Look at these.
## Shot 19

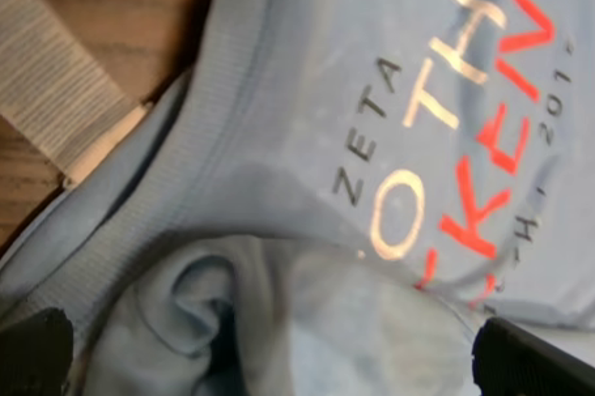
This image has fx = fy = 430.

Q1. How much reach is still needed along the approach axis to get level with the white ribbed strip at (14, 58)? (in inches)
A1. 1.4 inches

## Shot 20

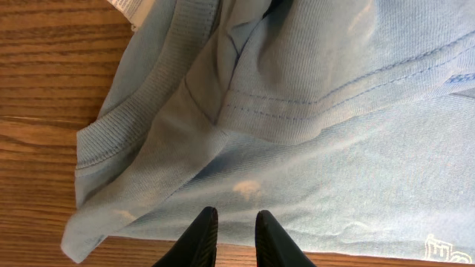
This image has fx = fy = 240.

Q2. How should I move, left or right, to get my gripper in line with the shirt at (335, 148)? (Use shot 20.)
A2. Right

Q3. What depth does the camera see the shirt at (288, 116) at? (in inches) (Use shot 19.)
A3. 5.8 inches

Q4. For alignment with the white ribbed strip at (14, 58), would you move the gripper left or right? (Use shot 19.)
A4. Left

